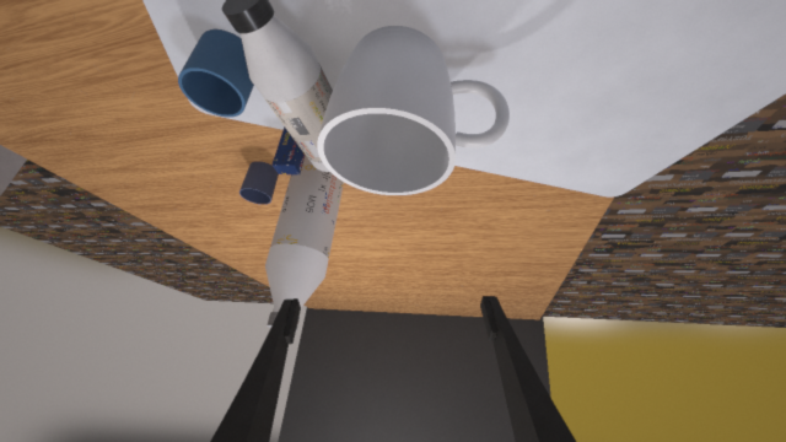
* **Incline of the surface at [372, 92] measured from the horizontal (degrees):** 89
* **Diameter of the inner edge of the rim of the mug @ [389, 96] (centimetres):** 9.1
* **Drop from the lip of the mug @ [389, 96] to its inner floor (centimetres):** 9.0
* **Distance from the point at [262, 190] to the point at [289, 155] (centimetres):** 9.6
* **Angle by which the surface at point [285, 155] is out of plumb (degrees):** 0
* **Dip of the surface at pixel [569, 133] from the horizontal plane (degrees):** 0
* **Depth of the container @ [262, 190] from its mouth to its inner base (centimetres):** 3.9
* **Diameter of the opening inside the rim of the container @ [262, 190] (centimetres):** 3.7
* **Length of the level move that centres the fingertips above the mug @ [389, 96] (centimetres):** 8.2
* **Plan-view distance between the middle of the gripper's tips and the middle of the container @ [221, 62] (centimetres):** 17.9
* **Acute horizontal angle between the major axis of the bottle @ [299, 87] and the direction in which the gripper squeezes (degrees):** 76
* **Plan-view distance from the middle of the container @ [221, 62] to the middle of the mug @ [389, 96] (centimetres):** 14.5
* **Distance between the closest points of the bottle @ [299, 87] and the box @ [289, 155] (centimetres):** 0.6
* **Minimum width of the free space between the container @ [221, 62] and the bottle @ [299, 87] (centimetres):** 0.8
